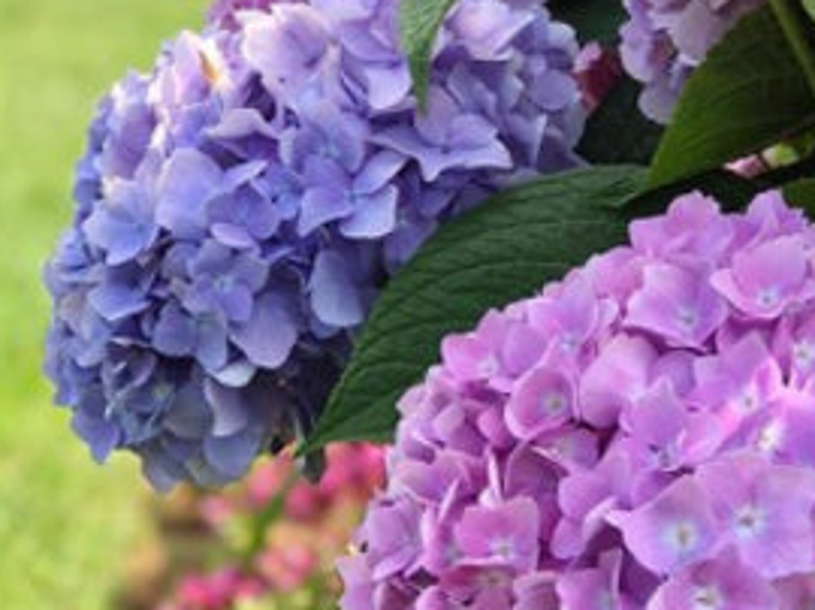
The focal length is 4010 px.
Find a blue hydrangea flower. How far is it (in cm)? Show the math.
Pixel: (282, 206)
Edges: (70, 406), (505, 1)
Apparent span = √((505 - 70)² + (406 - 1)²) = 594 px
Real span ≈ 17.4 cm
Depth = focal length × real span / apparent span = 4010 × 17.4 / 594 = 117.5 cm
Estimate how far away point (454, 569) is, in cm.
102.1
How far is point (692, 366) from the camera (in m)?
1.034
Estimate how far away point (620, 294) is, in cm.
106.6
